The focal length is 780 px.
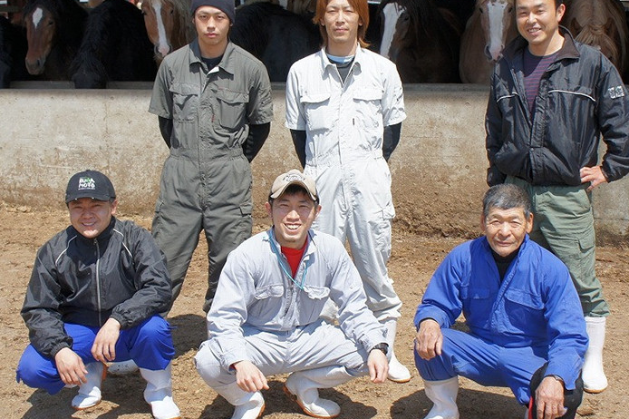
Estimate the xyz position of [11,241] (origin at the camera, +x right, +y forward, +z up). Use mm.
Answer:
(-2009, 5288, -212)

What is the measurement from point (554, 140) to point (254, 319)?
1.22 metres

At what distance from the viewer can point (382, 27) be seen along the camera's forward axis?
6339 mm

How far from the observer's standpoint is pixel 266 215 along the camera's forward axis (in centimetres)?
563

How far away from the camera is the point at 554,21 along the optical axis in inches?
106

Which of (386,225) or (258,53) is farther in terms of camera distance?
(258,53)

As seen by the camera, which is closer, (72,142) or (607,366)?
(607,366)

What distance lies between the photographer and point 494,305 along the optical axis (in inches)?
102

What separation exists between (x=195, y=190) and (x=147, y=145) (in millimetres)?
2778

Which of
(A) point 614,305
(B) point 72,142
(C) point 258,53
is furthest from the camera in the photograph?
(C) point 258,53

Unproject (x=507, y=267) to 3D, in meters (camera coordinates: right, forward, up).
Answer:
(0.64, 2.59, -0.19)

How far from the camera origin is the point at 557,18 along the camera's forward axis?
2710mm

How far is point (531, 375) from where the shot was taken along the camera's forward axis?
2.48m

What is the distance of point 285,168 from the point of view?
18.0 feet

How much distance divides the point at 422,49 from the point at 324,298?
4.55 meters

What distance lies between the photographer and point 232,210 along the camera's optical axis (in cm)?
314

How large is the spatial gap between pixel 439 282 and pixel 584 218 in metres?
0.63

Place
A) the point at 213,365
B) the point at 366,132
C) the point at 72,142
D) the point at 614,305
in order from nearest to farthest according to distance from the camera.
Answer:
1. the point at 213,365
2. the point at 366,132
3. the point at 614,305
4. the point at 72,142

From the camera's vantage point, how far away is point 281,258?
8.79 ft

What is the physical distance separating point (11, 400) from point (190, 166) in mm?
1089

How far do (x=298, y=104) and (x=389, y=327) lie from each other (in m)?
0.94

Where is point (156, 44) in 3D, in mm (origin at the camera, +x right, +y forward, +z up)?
(-1324, 6604, 1379)

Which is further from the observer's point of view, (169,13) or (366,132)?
(169,13)
